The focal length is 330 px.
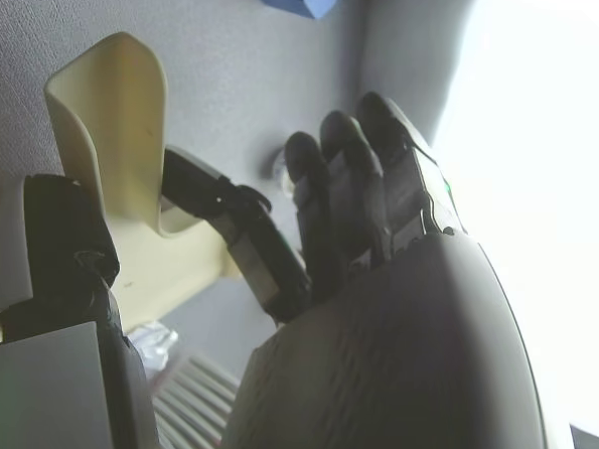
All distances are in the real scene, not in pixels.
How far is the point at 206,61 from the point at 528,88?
0.246 m

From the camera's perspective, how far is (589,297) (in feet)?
1.114

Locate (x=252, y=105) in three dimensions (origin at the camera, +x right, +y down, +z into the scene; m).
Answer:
(-0.031, -0.078, 0.225)

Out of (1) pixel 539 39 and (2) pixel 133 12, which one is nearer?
(2) pixel 133 12

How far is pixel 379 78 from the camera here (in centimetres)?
31.7

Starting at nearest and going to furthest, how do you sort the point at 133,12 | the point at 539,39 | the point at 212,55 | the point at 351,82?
the point at 133,12
the point at 212,55
the point at 539,39
the point at 351,82

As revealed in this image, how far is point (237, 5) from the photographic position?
0.180 m

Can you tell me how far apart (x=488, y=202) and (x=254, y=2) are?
0.942ft

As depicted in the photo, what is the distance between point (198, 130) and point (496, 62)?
9.25 inches

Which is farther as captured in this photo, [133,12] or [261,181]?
[261,181]

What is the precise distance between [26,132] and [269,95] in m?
0.142

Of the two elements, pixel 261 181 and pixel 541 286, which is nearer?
pixel 261 181

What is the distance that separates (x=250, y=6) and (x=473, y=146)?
0.762ft

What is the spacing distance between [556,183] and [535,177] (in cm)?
1.9

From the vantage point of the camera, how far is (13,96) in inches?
4.78

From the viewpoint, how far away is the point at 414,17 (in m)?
0.268

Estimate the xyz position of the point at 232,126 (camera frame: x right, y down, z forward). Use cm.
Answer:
(-4.3, -6.2, 21.8)

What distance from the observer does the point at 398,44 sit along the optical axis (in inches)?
11.36

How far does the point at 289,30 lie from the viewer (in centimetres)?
22.2

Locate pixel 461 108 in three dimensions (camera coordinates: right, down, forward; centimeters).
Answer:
(14.5, -10.4, 29.4)

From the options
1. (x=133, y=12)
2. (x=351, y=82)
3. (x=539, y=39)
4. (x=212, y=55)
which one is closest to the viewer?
(x=133, y=12)

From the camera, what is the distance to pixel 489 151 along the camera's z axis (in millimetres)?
306

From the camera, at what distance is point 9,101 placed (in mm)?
121
